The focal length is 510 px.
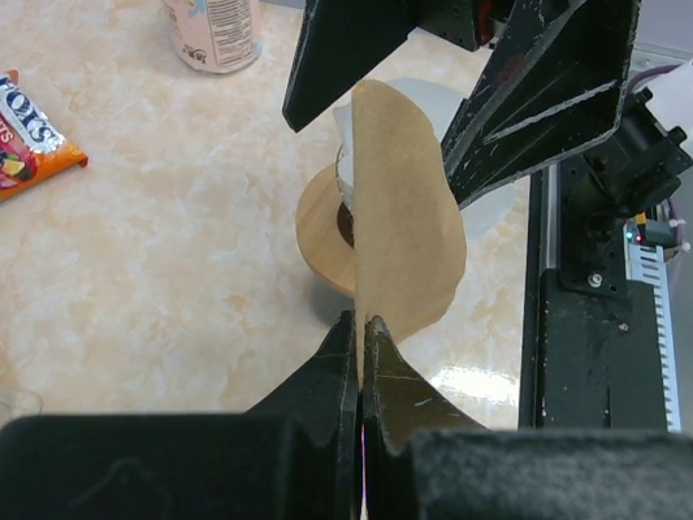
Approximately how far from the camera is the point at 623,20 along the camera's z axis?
14.5cm

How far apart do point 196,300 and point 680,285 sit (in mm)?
495

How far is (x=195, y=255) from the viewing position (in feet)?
1.656

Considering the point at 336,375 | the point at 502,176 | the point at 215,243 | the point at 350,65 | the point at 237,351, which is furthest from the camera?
the point at 215,243

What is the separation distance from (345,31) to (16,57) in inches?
22.68

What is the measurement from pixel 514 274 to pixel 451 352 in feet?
0.366

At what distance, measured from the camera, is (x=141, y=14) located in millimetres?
659

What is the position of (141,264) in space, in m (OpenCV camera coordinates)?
(-0.199, 0.004, 0.496)

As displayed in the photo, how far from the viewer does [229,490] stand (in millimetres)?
31

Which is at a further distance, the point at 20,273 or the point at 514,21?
the point at 20,273

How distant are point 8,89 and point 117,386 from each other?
0.315 m

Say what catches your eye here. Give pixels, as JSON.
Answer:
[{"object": "filter", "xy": [406, 224]}]

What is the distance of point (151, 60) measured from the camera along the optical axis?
0.622m

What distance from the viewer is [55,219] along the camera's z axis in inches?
20.18

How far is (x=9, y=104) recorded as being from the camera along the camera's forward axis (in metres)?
0.505

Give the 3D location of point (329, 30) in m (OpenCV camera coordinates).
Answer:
(-0.007, -0.095, 0.210)

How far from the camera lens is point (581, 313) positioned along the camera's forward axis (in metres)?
0.498

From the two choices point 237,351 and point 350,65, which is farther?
point 237,351
